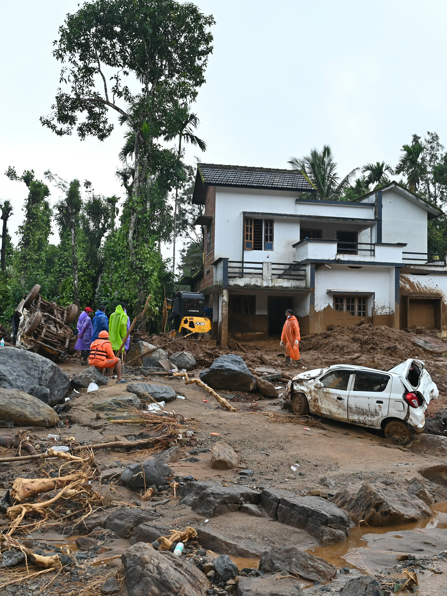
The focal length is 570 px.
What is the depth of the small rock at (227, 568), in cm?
482.4
